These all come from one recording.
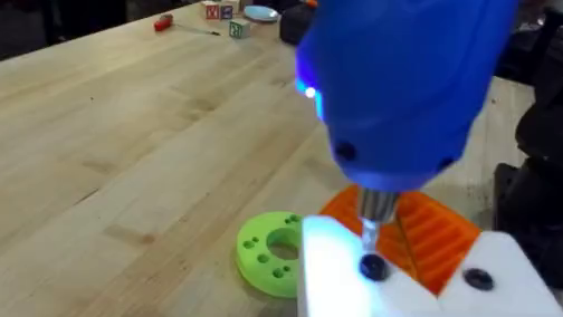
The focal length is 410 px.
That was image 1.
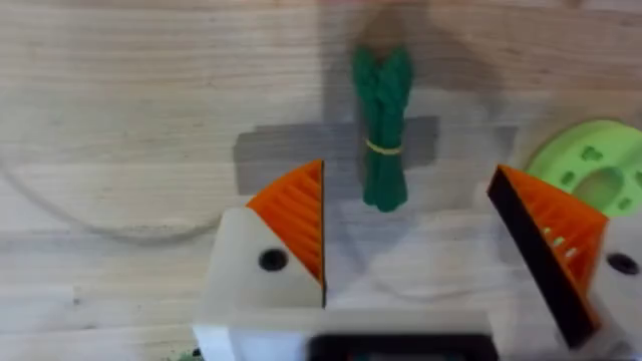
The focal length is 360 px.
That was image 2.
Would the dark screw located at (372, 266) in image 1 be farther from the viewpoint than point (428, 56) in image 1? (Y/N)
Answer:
Y
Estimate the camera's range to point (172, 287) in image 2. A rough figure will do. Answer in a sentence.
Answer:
From where the picture was taken, point (172, 287) in image 2 is about 10 in away.
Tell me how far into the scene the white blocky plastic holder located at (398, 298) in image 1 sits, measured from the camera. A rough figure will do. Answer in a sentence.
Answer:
The depth of the white blocky plastic holder located at (398, 298) in image 1 is 4 in.
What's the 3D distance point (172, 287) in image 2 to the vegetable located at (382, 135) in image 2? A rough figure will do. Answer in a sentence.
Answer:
The vegetable located at (382, 135) in image 2 lies at a distance from point (172, 287) in image 2 of about 7 in.
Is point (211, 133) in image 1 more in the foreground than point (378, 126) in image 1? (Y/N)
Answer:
N
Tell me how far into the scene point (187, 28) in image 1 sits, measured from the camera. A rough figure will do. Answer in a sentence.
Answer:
Along the camera's viewing axis, point (187, 28) in image 1 is 33 in out.
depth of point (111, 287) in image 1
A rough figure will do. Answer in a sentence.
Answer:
In camera coordinates, point (111, 287) in image 1 has a depth of 13 in.
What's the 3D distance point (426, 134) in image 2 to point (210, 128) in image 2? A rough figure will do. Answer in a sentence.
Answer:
The real-world distance between point (426, 134) in image 2 and point (210, 128) in image 2 is approximately 5 in.
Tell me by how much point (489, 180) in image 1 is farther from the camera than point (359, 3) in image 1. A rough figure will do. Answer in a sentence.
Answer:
The front-to-back separation from point (359, 3) in image 1 back to point (489, 180) in image 1 is 18 in.
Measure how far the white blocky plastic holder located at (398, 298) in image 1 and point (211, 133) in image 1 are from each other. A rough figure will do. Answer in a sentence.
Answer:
distance from the white blocky plastic holder located at (398, 298) in image 1 to point (211, 133) in image 1 is roughly 18 in
